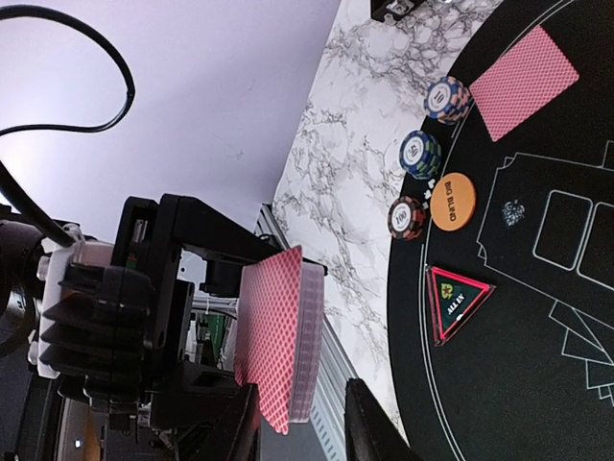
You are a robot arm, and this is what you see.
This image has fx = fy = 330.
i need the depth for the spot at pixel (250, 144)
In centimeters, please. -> 67.5 centimeters
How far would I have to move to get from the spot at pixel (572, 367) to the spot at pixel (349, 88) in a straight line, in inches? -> 17.1 inches
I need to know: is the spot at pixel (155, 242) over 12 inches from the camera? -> nope
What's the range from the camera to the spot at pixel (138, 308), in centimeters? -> 6.4 centimeters
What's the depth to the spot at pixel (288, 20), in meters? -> 0.537 meters
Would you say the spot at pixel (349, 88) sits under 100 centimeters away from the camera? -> yep
